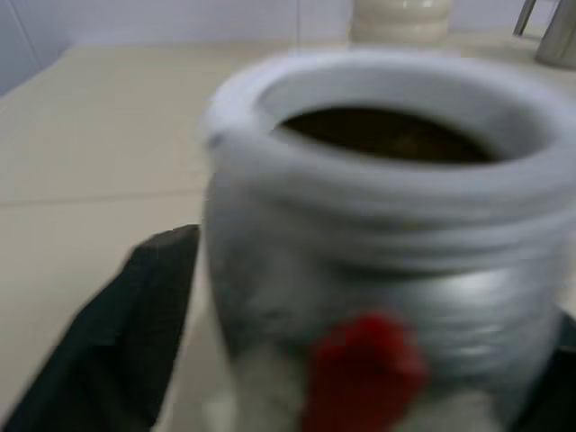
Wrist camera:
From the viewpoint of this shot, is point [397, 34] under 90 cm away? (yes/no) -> yes
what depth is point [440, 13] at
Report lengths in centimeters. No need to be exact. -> Point [440, 13] sits about 36 cm away.
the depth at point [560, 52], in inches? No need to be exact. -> I'd estimate 17 in.
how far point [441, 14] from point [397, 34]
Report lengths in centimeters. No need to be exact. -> Just about 5 cm.
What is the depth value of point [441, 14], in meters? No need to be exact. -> 0.36 m or so.
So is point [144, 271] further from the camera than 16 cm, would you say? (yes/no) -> no
